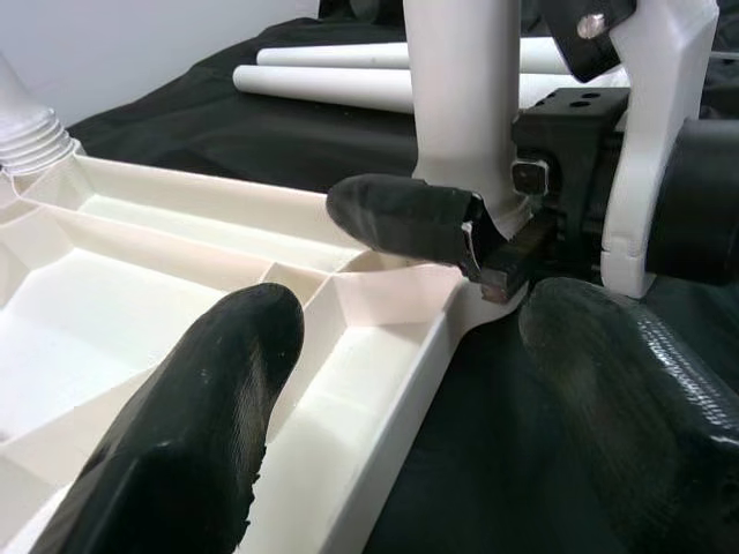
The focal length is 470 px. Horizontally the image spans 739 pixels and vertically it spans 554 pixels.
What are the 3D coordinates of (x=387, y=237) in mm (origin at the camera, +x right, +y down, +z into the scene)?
(4, -12, 156)

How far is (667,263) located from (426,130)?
0.09 m

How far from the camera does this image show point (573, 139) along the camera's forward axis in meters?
0.13

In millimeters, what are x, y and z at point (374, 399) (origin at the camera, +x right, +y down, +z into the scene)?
(0, 46, 173)

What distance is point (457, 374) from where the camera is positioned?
0.19 meters

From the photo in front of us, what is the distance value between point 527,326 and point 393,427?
0.197ft

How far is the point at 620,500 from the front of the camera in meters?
0.07

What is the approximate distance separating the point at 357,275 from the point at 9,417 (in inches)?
6.40

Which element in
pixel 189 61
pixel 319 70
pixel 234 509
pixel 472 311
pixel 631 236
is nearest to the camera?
pixel 234 509

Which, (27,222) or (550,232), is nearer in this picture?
(550,232)

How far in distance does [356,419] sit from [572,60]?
5.13 inches

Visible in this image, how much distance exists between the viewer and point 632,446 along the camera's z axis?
66 mm

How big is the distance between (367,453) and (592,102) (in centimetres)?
11.7

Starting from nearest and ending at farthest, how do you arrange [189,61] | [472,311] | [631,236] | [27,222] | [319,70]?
1. [631,236]
2. [472,311]
3. [27,222]
4. [319,70]
5. [189,61]

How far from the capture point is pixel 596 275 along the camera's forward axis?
14.5 cm

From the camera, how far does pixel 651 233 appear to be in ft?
0.40

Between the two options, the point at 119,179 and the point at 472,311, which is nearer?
the point at 472,311

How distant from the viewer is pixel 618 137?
0.12m

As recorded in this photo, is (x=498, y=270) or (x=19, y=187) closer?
(x=498, y=270)

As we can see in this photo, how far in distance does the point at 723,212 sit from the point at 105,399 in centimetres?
19.8

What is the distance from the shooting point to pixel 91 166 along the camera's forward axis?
1.031ft

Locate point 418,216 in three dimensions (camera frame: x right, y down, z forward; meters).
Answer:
(0.013, -0.018, 0.143)

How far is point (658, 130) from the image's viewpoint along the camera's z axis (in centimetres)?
11.4
